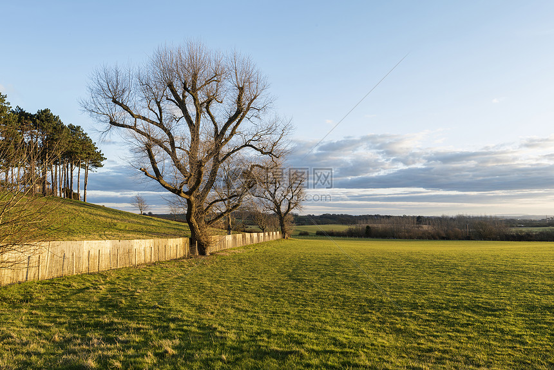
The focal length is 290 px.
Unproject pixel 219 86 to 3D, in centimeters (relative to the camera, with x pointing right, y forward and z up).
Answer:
(-407, 2070, 706)

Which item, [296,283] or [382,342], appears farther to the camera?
[296,283]

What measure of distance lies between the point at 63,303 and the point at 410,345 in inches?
368

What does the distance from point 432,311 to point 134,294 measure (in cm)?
940

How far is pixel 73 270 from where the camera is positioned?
12266 millimetres

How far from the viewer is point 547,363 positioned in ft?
16.6

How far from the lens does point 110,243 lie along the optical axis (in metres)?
14.3

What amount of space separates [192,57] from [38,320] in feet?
56.5

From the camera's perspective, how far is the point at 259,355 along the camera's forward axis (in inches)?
207

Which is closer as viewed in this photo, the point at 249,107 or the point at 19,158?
the point at 19,158

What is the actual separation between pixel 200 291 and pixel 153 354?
224 inches

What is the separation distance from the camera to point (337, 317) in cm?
770

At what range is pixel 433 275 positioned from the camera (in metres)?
15.0

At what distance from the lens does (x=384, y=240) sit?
65188 millimetres

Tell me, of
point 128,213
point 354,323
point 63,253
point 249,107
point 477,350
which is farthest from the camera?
point 128,213

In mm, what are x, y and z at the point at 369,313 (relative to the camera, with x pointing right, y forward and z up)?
(2582, 8102, -3589)

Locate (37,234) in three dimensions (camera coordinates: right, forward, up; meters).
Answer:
(-7.53, 9.10, -1.57)

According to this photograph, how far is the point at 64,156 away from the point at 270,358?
49183 millimetres

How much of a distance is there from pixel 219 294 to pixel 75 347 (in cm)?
523

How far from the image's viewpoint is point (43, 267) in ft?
36.6

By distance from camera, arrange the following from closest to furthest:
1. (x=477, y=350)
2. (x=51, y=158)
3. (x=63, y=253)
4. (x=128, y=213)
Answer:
(x=477, y=350), (x=51, y=158), (x=63, y=253), (x=128, y=213)

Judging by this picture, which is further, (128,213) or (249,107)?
(128,213)

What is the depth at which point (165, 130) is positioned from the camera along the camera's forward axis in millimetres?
19438
